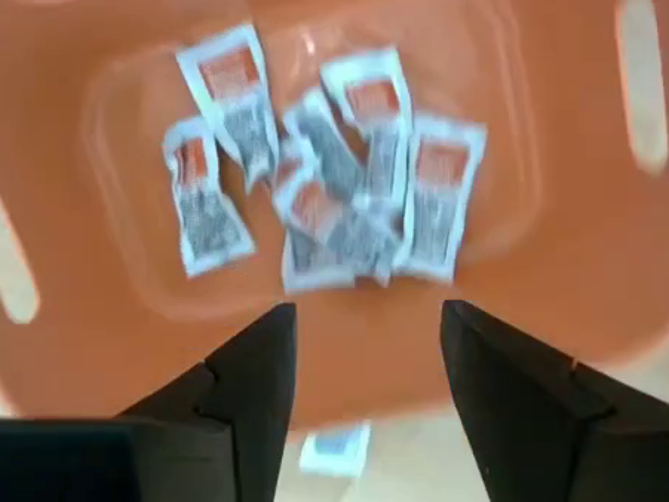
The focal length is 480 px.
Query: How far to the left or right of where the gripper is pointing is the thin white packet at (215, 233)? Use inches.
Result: 2.2 inches left.
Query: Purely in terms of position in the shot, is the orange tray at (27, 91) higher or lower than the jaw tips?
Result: Higher.
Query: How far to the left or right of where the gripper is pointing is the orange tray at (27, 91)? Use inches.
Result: 4.4 inches left.
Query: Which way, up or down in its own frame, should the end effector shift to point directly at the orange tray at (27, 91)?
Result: Up.
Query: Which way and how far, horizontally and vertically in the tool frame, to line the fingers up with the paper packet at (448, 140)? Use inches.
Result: 1.6 inches right and 1.0 inches up.
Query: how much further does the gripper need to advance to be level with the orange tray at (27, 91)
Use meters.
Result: 0.077 meters.
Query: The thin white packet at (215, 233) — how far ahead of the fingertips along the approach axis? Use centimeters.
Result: 9.3 centimeters.
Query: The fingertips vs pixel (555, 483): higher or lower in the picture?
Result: Higher.
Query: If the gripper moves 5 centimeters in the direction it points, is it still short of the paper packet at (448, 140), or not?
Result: Yep.
